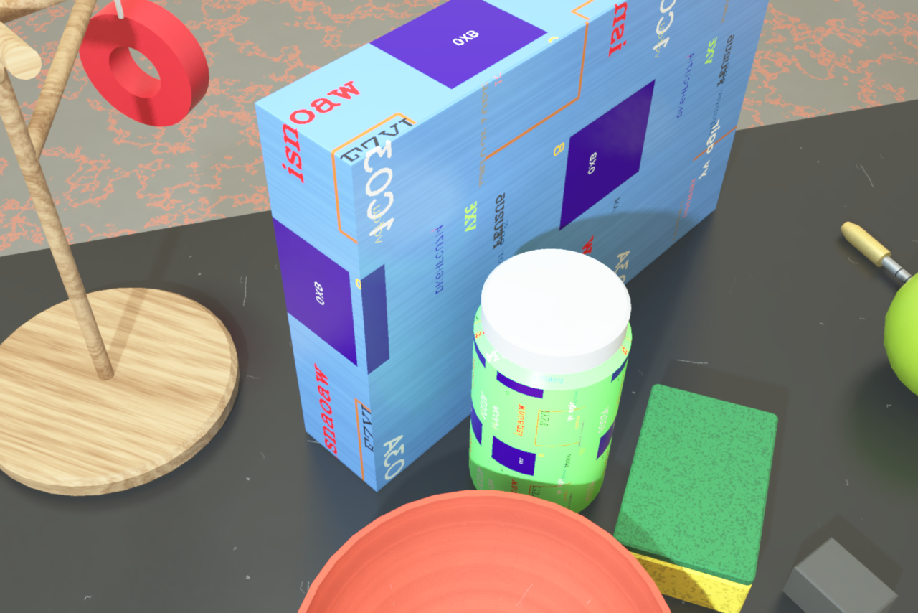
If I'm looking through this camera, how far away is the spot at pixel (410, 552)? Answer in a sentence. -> The distance from the camera to the spot at pixel (410, 552) is 44.9 cm.
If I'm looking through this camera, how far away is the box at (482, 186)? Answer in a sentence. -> The distance from the camera to the box at (482, 186) is 43.1 cm.
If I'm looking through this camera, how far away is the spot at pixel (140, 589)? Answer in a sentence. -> The distance from the camera to the spot at pixel (140, 589) is 46.8 cm.
